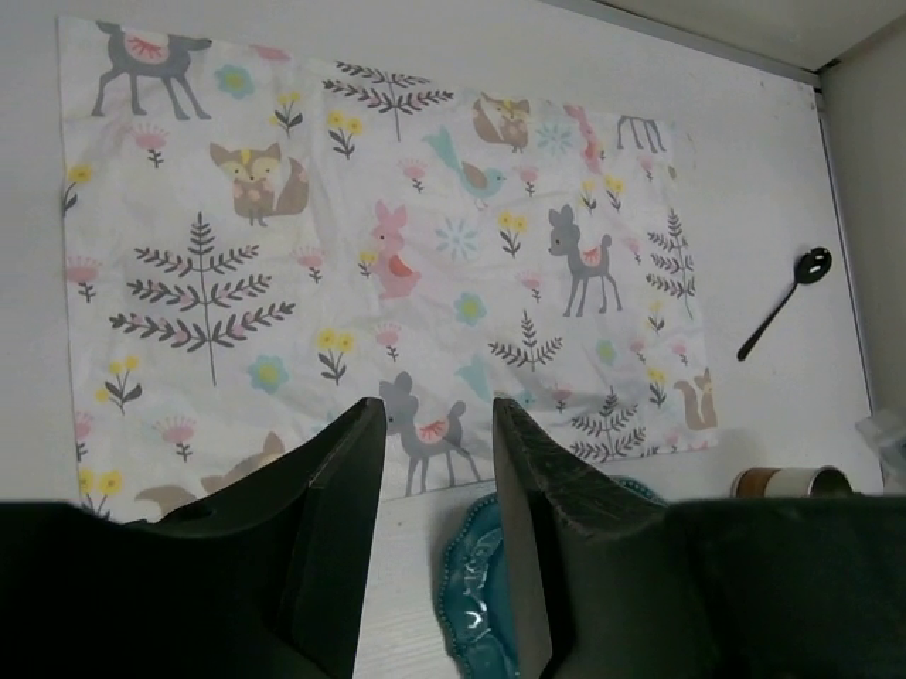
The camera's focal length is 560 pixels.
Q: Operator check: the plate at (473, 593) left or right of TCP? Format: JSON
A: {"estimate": "right"}
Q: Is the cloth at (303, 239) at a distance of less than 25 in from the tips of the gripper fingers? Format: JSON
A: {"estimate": true}
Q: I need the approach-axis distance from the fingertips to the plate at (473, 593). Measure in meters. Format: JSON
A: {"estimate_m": 0.03}
